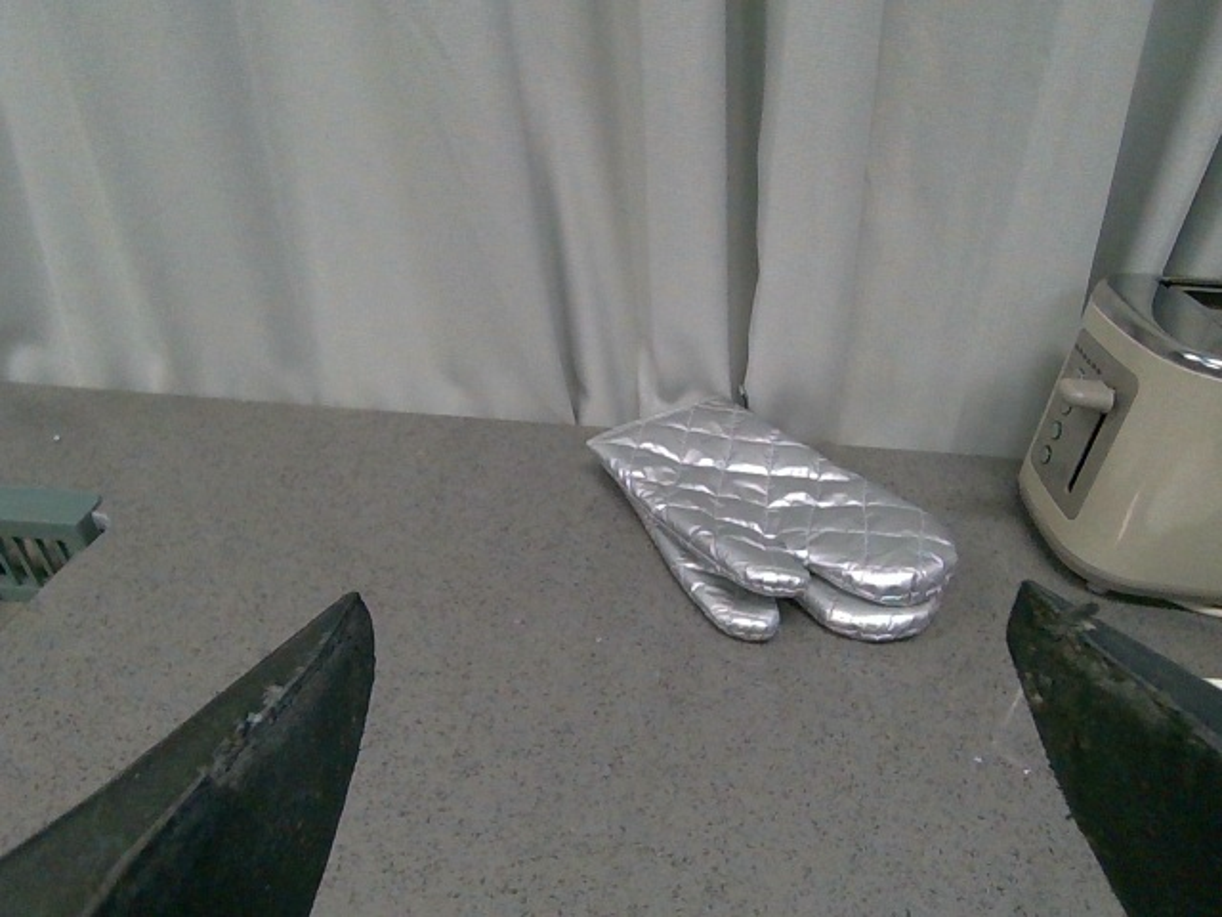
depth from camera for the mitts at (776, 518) It's about 54.8 cm away.
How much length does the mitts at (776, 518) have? 28.1 cm.
